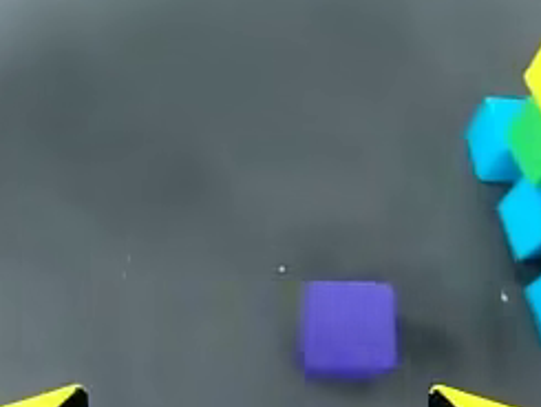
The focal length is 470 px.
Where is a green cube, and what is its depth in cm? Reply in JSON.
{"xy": [533, 144], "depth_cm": 17.0}
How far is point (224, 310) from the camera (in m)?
0.182
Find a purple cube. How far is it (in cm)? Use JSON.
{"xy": [345, 317], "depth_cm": 15.1}
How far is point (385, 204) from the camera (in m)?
0.205
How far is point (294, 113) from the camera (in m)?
0.225
